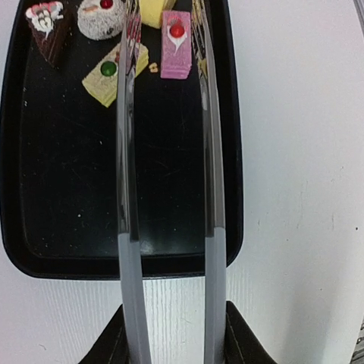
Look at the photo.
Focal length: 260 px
> how much left or right till im lined up with the chocolate wedge at (47, 30)
(A) right: 13.0 cm
(B) left: 13.0 cm
(B) left: 13.0 cm
> Could you estimate how far the pink cake at (175, 34) is from the fingertips of the gripper?
(A) 22.9 cm
(B) 162.0 cm
(C) 84.4 cm
(D) 43.9 cm
(A) 22.9 cm
> Does the black tray at (56, 250) appear on the left or right relative to the tool tip?
(A) left
(B) right
(A) left
> sideways + vertical offset from gripper axis to the white round cake at (99, 17)
(A) right: 7.8 cm, down: 14.1 cm
(B) right: 7.8 cm, up: 14.1 cm
(C) left: 7.8 cm, up: 14.1 cm
(D) left: 7.8 cm, down: 14.1 cm
(C) left: 7.8 cm, up: 14.1 cm
> At what distance from the camera does the black tray at (56, 250) appear?
(A) 109.7 cm
(B) 24.7 cm
(C) 11.7 cm
(D) 52.1 cm
(B) 24.7 cm
